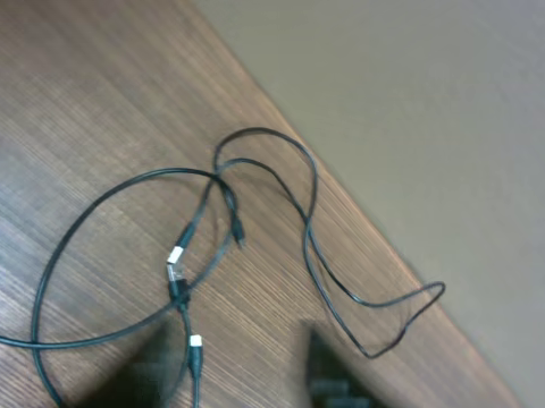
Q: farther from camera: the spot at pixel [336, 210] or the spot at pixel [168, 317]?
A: The spot at pixel [336, 210].
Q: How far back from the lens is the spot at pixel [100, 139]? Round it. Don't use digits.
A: Twenty-six centimetres.
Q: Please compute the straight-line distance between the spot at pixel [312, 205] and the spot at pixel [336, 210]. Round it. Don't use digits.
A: Four centimetres.
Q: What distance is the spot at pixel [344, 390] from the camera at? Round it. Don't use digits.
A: Seven centimetres.
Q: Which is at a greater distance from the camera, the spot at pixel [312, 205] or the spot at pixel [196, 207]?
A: The spot at pixel [312, 205].
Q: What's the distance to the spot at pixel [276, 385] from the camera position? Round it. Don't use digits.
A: Thirty centimetres.
